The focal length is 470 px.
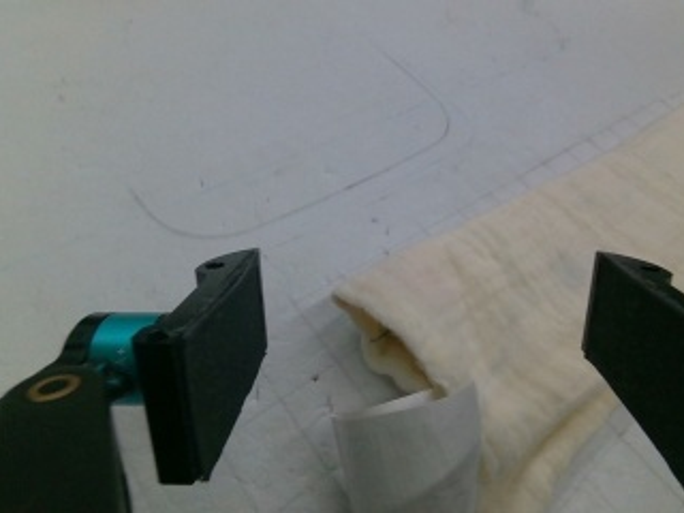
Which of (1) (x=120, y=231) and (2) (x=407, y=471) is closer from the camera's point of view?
(2) (x=407, y=471)

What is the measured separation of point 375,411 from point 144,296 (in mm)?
92

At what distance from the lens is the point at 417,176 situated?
0.643 feet

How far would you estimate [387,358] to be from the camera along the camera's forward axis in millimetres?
138

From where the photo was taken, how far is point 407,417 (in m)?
0.090

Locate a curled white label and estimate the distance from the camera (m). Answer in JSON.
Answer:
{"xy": [413, 449], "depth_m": 0.097}

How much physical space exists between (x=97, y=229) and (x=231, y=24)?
0.458ft

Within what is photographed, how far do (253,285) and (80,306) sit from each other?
7.8cm

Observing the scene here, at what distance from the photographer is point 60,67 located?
8.16 inches

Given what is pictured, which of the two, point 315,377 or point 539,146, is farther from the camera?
point 539,146

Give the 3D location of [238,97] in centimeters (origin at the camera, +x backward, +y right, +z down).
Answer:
(-21.1, -4.6, -7.1)

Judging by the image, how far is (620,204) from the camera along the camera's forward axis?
0.174m

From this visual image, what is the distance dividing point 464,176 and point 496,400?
10.4 cm

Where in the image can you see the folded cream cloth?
[584,268]

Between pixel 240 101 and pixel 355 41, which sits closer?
pixel 240 101

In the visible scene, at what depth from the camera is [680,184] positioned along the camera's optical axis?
0.184m

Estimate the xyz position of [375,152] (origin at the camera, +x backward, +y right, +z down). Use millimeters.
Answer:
(-201, 15, -45)

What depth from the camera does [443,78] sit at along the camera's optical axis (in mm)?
242

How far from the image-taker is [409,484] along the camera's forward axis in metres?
0.098
